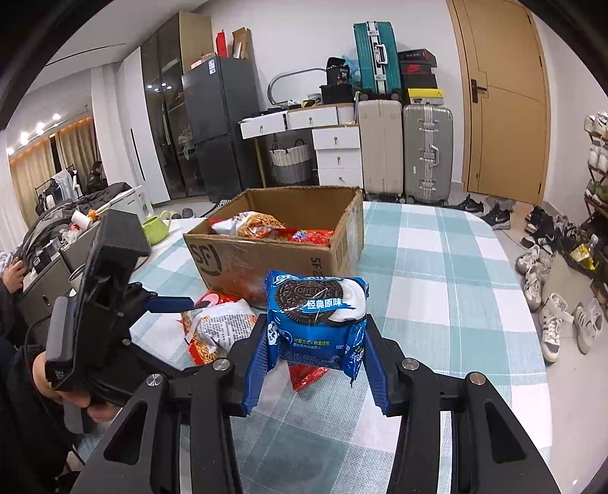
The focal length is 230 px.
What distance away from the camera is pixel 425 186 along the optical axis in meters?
1.633

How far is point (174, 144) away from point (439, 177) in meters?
3.265

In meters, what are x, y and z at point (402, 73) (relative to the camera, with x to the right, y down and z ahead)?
(0.693, -1.496, 1.283)

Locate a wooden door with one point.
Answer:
[502,103]

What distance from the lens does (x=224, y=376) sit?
0.068 metres

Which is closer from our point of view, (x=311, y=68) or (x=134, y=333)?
(x=134, y=333)

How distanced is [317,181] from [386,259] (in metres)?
2.158

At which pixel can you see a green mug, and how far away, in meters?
(155, 227), 0.776 meters

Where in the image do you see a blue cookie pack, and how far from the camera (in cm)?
[317,319], 9.9 cm

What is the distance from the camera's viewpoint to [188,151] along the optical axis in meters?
2.504

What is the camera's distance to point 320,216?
1.245 feet

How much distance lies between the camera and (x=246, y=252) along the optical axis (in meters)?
0.252

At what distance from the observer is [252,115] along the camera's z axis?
2046 mm

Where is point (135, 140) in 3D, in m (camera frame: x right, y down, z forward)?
(-2.918, -2.007, 2.546)

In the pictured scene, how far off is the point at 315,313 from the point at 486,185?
99.17 inches

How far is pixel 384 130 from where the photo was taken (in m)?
1.549

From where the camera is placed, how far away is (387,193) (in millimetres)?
1848

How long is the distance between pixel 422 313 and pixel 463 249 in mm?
190

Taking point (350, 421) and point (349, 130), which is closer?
point (350, 421)

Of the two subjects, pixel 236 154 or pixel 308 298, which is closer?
pixel 308 298
